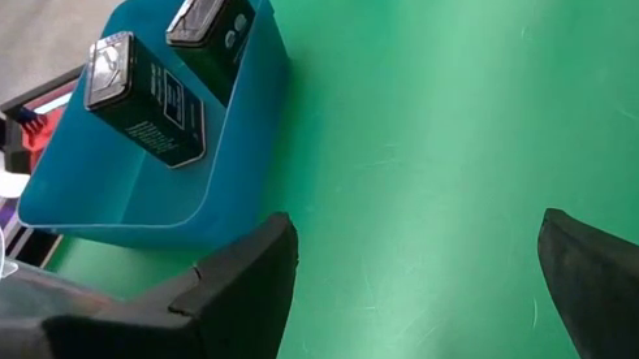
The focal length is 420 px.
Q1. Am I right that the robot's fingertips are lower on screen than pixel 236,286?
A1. no

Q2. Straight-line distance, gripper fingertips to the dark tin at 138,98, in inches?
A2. 9.0 in

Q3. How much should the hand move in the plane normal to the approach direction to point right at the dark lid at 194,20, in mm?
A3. 128 mm left, 48 mm up

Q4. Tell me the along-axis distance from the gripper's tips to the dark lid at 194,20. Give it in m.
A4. 0.185 m

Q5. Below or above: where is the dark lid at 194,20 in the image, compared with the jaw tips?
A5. above

